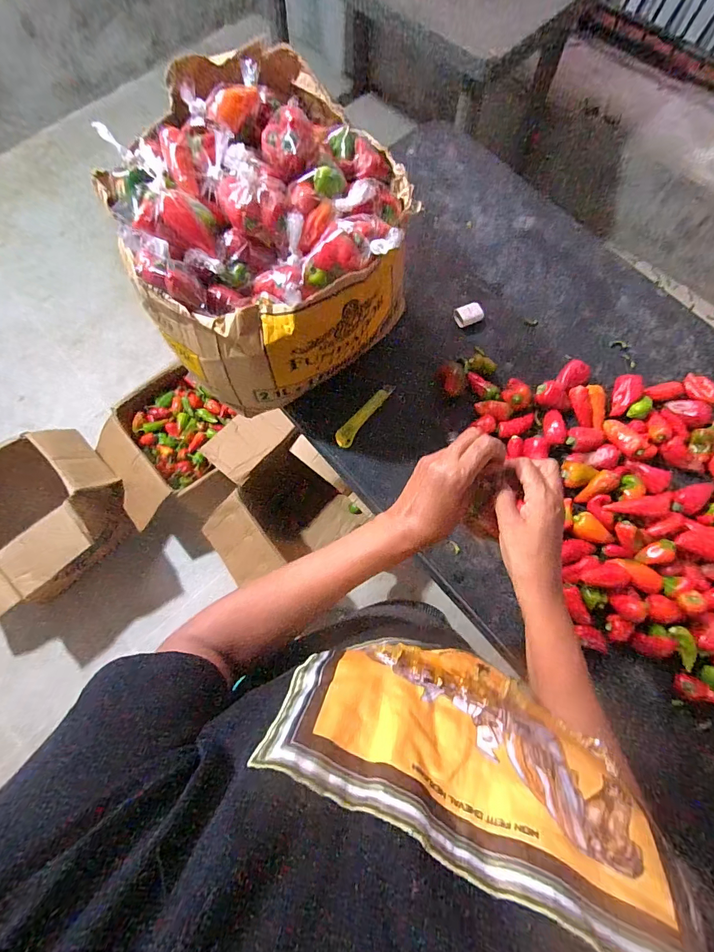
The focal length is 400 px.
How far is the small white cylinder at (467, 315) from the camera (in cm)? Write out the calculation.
Opposite edges: (454, 321), (483, 309)
Physical span parallel to the image plane ~ 6.0 cm
Span in pixels = sqrt((483 - 454)**2 + (321 - 309)**2) = 31 px
Depth = focal length * physical span / span in pixels = 400 * 6.0 / 31 = 77.4 cm
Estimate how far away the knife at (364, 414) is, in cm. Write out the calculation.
Opposite edges: (387, 386), (339, 447)
Physical span parallel to the image plane ~ 14.2 cm
Span in pixels = sqrt((387 - 339)**2 + (447 - 386)**2) = 78 px
Depth = focal length * physical span / span in pixels = 400 * 14.2 / 78 = 72.8 cm
